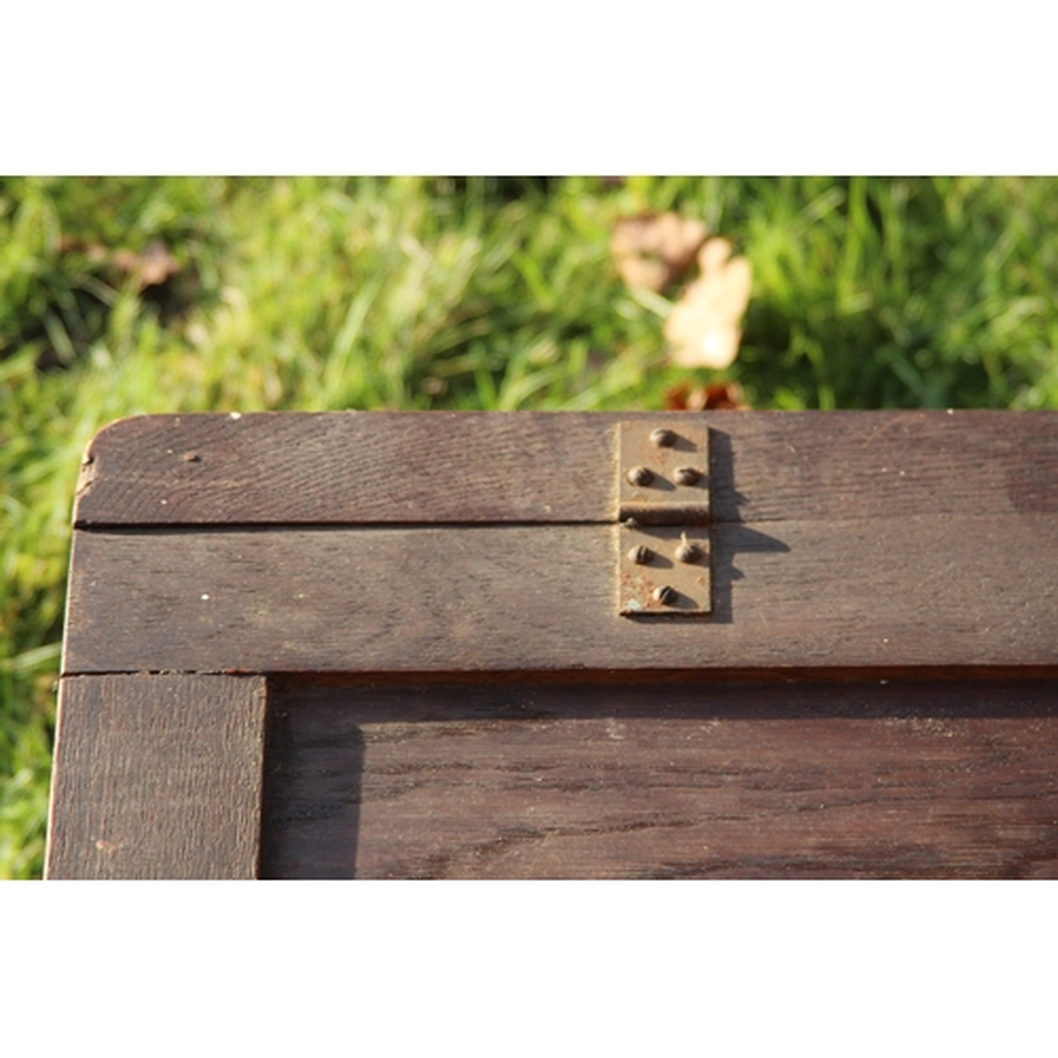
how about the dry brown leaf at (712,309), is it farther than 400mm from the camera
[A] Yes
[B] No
[A] Yes
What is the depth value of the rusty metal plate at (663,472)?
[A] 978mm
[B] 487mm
[B] 487mm
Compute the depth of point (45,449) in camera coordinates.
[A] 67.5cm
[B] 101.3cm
[A] 67.5cm
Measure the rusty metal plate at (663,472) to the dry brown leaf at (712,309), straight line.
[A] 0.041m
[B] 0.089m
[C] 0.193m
[C] 0.193m
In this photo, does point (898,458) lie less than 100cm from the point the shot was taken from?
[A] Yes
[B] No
[A] Yes
